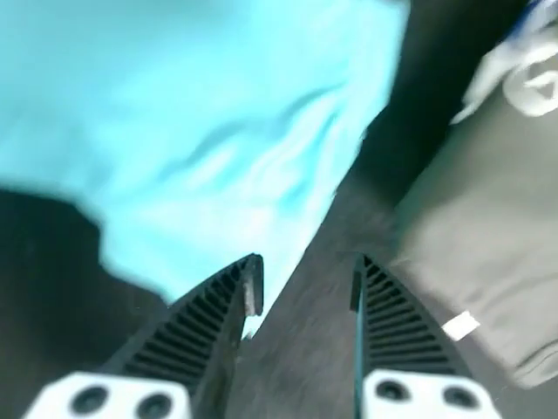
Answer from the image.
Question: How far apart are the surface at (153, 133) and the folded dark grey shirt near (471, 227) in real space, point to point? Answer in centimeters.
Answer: Roughly 18.6 cm.

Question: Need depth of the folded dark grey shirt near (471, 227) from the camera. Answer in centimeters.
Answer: Roughly 19.8 cm.

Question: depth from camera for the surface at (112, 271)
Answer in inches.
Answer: Roughly 10.3 in.

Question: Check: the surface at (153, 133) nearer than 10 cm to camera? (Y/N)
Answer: N.

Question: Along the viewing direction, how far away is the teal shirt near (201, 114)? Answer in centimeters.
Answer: Roughly 24.4 cm.

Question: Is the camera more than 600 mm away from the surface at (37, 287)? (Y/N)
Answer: N.

